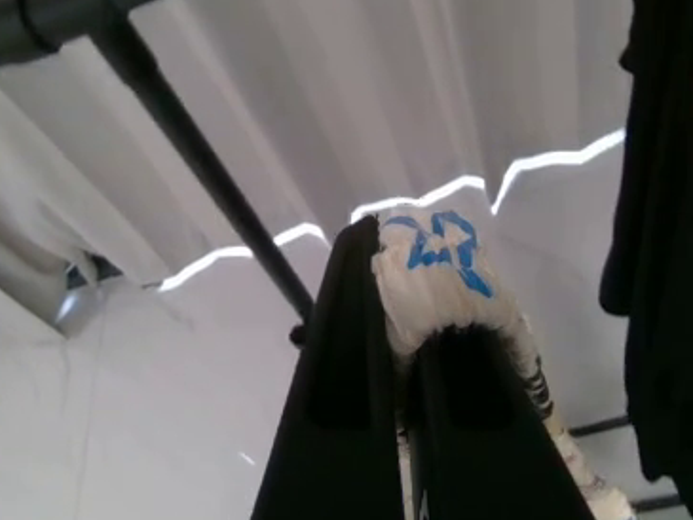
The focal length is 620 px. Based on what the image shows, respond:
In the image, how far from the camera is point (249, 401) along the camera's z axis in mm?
1451

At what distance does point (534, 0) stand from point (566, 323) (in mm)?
659

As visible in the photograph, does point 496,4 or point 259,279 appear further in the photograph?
point 259,279

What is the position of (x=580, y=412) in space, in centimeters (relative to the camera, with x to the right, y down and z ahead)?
(45.8, 30.0, 121.9)

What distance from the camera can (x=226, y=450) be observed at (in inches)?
55.15

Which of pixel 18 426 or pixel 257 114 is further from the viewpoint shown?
pixel 18 426

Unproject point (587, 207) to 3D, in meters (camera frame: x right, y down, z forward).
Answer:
(0.568, -0.124, 1.459)

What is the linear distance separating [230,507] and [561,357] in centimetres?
77.2

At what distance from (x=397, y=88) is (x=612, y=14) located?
0.443 metres

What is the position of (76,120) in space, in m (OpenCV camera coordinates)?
(-0.564, -0.293, 1.268)

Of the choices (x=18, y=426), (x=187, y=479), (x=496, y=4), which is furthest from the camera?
(x=18, y=426)

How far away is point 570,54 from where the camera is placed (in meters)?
1.282

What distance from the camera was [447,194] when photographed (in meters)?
1.584

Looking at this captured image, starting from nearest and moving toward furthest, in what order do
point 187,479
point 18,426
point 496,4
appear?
1. point 496,4
2. point 187,479
3. point 18,426

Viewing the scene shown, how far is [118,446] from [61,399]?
249 millimetres

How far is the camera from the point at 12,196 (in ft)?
4.577

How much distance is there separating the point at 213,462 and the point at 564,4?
1.214 metres

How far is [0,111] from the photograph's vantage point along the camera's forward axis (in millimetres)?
1177

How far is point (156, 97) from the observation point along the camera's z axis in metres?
0.372

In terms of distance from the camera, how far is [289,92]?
4.208ft

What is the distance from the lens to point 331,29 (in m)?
1.169

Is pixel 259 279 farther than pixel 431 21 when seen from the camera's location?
Yes

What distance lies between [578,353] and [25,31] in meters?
1.205
